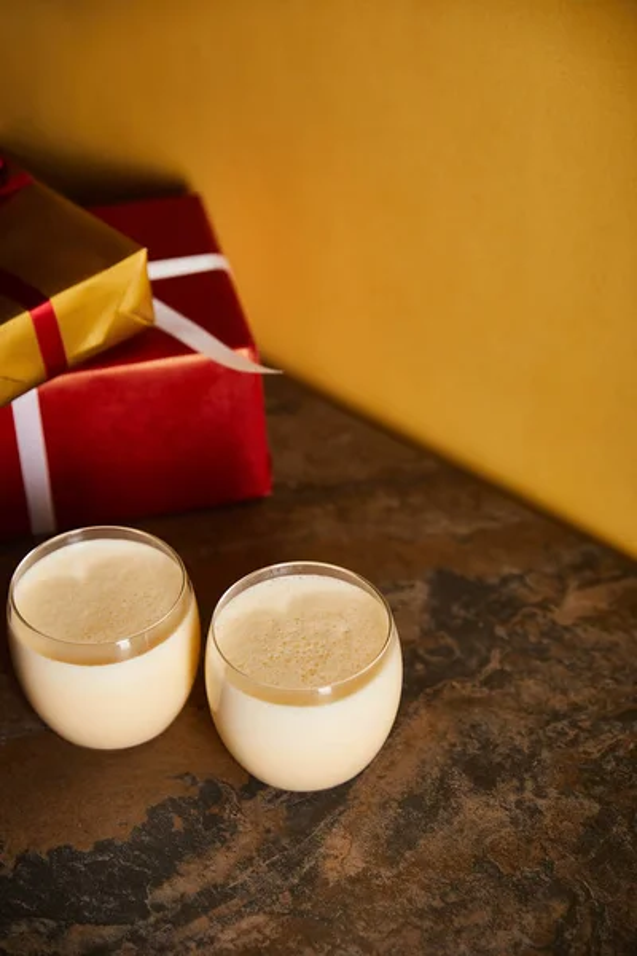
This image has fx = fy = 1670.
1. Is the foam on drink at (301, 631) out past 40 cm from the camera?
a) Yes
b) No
a
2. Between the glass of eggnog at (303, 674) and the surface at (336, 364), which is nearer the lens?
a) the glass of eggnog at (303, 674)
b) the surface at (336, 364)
a
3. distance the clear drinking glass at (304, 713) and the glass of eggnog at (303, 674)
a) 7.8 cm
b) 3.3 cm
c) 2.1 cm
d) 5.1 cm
c
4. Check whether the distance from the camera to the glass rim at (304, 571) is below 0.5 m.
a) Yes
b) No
b
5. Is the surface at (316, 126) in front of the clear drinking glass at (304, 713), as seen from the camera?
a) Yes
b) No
b
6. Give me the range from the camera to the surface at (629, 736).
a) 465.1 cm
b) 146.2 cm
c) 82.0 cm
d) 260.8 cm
c
